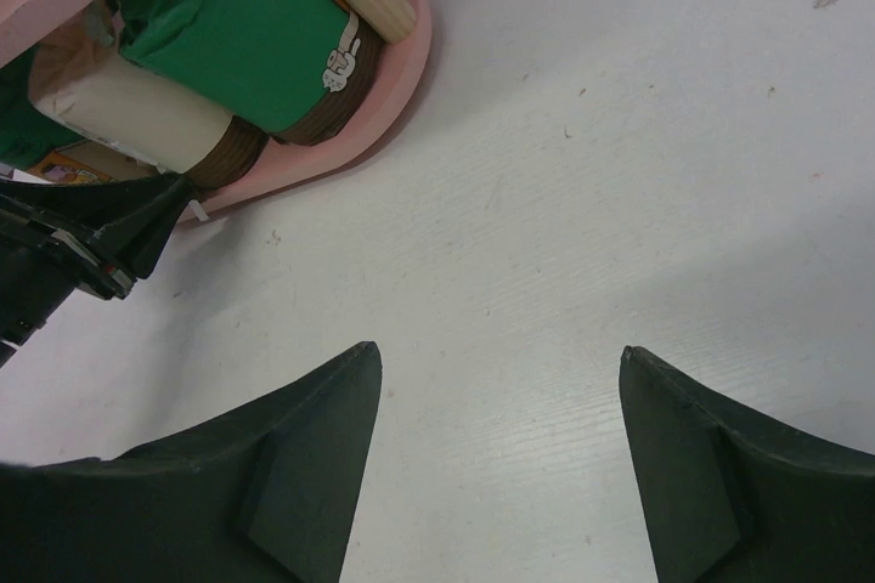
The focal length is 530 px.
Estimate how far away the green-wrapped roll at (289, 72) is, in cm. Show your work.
Actual size ≈ 13.0 cm
Opposite edges: (154, 72), (373, 72)
Size in the image = 373 − 154 = 219 px
Depth = focal length × actual size ÷ size in the image = 530 × 13.0 ÷ 219 = 31.5 cm
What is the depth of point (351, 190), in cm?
39.4
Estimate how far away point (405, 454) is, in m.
0.310
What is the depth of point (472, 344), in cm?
30.8
